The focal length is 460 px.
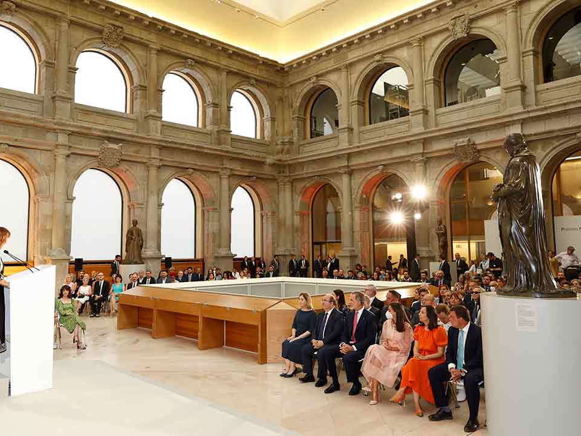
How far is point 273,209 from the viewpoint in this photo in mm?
21800

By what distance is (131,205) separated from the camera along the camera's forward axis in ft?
57.3

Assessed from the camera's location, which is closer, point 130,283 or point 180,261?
point 130,283

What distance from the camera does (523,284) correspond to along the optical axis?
4.30 metres

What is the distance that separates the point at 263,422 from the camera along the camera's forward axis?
4624mm

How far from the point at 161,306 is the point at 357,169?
39.5 feet

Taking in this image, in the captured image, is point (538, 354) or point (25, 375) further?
point (25, 375)

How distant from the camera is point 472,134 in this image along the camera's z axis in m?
15.9

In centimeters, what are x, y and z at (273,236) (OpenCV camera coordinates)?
(-82, 88, 2172)

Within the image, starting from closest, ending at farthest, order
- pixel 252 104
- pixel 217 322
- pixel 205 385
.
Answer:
pixel 205 385, pixel 217 322, pixel 252 104

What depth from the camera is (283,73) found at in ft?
73.0

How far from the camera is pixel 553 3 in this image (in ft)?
46.9

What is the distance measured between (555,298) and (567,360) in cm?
55

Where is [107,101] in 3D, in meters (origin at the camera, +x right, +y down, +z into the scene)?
(-6.96, -4.41, 17.43)

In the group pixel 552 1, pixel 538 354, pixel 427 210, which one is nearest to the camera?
pixel 538 354

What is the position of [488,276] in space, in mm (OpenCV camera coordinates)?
(4301, 1269, 10151)

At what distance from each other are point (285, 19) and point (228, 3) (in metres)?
3.24

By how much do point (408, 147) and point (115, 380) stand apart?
14.3 meters

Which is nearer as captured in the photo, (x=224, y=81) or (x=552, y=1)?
(x=552, y=1)

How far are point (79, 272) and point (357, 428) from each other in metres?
12.4

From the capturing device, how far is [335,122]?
20951 mm

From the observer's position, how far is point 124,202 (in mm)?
17952

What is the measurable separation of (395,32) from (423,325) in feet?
50.3
